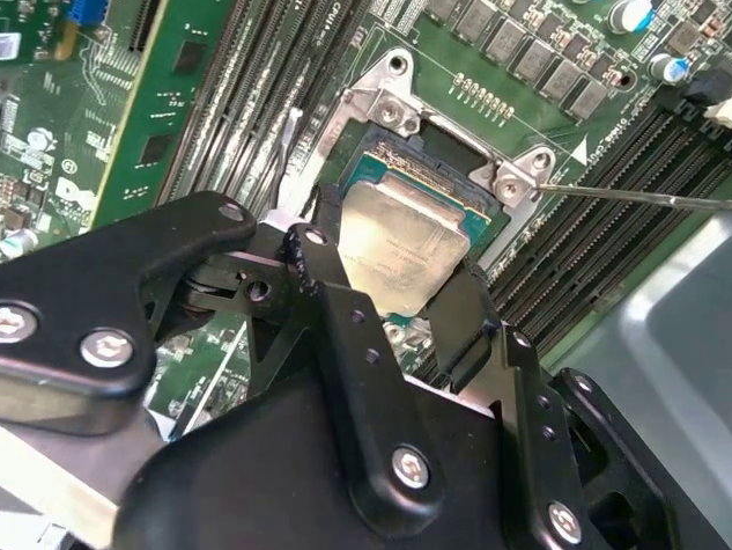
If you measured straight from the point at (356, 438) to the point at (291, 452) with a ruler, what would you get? Approximately 0.4 inches.
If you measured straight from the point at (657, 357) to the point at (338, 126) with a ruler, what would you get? Approximately 5.1 inches.
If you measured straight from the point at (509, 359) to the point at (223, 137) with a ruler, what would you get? Approximately 4.4 inches.
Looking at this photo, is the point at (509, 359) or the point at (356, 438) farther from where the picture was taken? I think the point at (509, 359).
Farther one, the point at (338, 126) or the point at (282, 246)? The point at (338, 126) is farther.
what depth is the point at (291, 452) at The depth is 2.5 inches.
